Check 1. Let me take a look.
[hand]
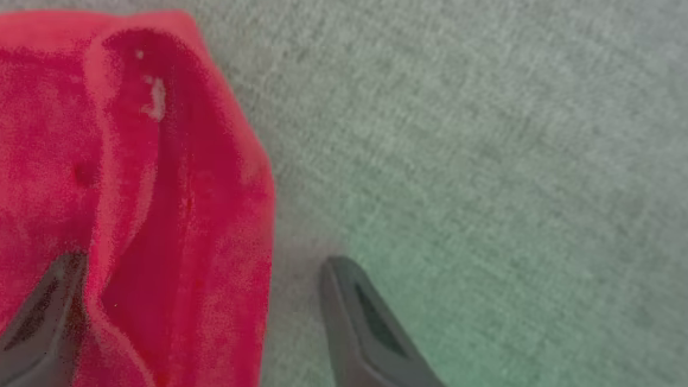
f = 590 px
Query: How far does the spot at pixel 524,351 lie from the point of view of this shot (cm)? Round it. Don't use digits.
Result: eleven centimetres
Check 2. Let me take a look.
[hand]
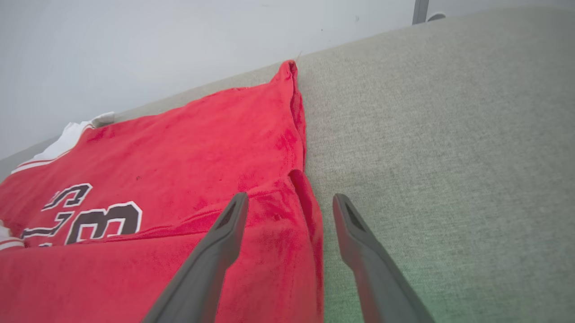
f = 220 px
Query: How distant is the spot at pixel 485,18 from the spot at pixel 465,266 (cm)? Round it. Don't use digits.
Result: twenty-nine centimetres
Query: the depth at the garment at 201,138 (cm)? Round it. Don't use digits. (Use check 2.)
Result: twenty-two centimetres
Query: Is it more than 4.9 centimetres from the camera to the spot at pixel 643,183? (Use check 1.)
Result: yes
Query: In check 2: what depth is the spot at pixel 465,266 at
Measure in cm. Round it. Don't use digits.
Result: eleven centimetres
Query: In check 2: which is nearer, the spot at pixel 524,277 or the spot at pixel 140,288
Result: the spot at pixel 524,277
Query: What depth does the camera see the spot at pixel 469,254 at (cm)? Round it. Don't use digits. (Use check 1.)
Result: eleven centimetres
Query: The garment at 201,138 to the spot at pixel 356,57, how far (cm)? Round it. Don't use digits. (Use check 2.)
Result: nineteen centimetres
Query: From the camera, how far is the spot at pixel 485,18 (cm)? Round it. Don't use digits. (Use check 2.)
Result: twenty-four centimetres
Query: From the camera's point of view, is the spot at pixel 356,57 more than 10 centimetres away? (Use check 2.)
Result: yes
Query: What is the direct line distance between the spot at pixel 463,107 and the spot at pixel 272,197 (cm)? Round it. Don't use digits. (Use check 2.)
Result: sixteen centimetres
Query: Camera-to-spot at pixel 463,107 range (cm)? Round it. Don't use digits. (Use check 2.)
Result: seventeen centimetres
